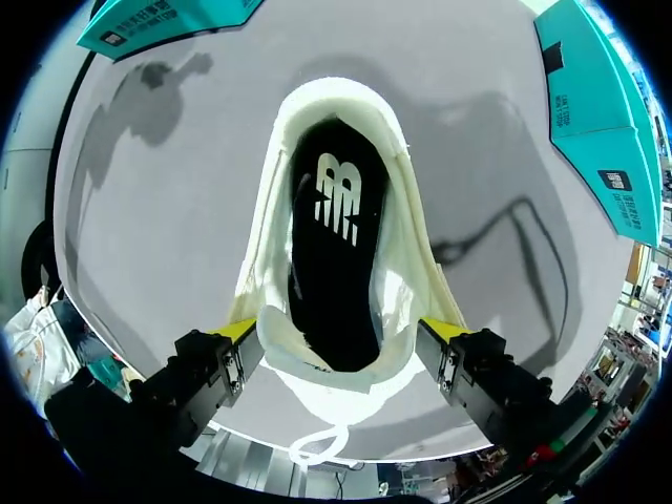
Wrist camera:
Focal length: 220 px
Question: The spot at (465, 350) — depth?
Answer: 6.3 centimeters.

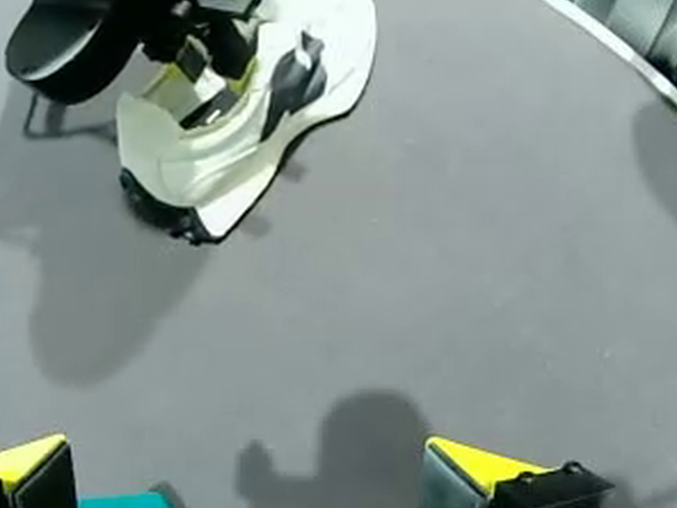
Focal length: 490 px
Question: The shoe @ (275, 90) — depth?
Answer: 32.2 centimeters.

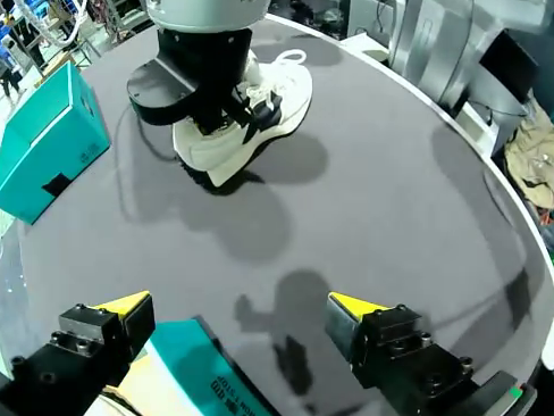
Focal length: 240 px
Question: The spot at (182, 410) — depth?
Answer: 22.7 centimeters.

